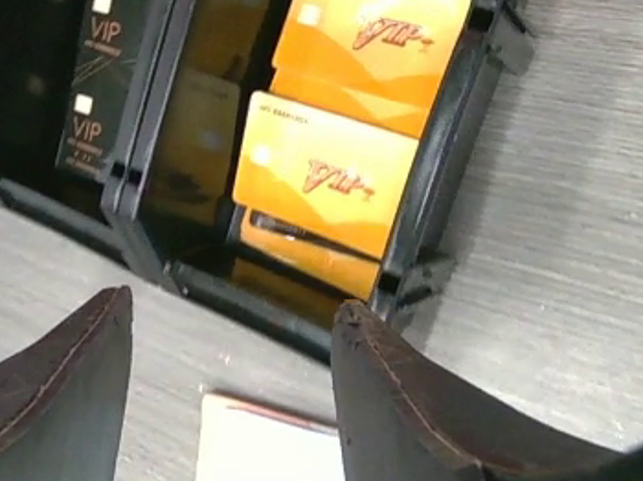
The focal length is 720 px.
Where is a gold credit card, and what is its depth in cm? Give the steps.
Pixel: (322, 171)
Edges: (301, 228), (336, 116)
Size in pixels = sqrt((336 - 301)**2 + (228 - 116)**2) = 117 px
Real size ~ 5.3 cm
Distance from the camera = focal length * real size / size in pixels = 720 * 5.3 / 117 = 32.6 cm
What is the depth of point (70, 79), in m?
0.40
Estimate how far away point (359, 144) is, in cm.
30.4
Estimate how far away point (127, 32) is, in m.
0.37
